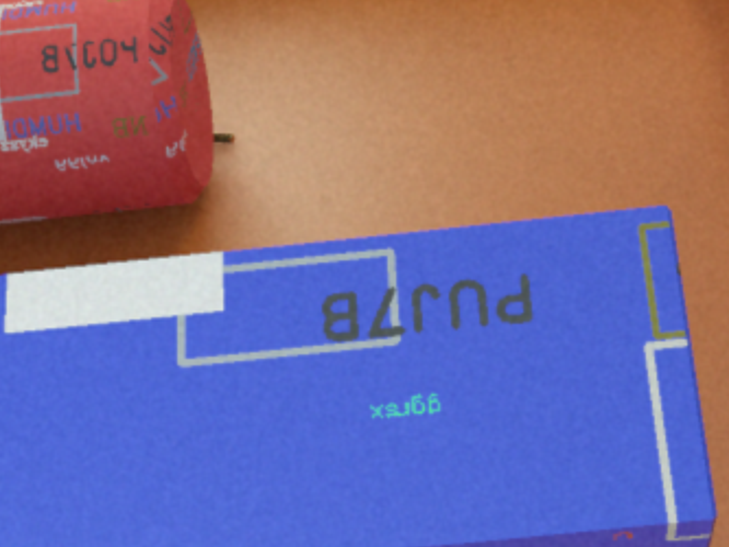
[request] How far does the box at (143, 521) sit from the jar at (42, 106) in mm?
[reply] Around 332mm
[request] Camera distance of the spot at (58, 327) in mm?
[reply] Around 272mm
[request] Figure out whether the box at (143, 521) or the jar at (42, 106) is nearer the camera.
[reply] The box
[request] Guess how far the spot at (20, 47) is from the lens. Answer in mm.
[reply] Around 565mm
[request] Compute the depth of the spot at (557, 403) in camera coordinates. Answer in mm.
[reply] Around 253mm
